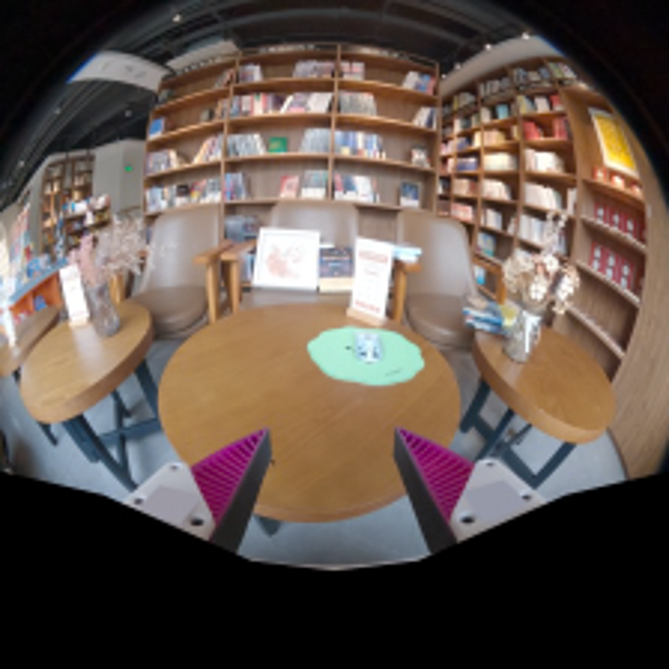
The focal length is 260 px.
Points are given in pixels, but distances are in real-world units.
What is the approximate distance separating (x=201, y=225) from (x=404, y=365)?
121.7cm

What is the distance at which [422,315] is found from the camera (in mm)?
1026

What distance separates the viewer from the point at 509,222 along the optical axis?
2.324 meters

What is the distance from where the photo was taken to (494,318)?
28.06 inches

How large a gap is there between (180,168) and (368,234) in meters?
1.864

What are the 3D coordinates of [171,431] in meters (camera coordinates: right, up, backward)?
(-0.257, -0.154, -0.331)

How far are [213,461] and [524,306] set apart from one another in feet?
2.298

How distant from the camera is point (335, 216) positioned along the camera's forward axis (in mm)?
1216

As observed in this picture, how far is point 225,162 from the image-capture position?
1664 mm

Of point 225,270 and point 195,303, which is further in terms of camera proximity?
point 225,270

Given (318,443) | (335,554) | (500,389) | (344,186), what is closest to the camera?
(318,443)

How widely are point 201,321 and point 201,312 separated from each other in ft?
0.124

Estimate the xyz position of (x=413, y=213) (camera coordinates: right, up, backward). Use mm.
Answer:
(421, 642, -1251)

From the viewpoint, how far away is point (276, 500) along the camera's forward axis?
0.269m

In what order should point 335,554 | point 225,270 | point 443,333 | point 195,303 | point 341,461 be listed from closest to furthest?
point 341,461, point 335,554, point 443,333, point 195,303, point 225,270

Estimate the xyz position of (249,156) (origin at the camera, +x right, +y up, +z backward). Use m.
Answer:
(-0.677, 1.401, -1.638)

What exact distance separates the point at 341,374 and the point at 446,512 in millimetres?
430

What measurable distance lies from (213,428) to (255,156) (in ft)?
6.775

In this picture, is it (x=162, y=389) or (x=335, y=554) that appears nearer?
(x=162, y=389)

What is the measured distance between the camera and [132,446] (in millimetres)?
759

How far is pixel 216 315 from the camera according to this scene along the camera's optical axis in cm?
104.4

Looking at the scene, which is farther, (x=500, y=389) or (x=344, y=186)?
(x=344, y=186)

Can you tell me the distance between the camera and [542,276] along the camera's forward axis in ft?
1.480
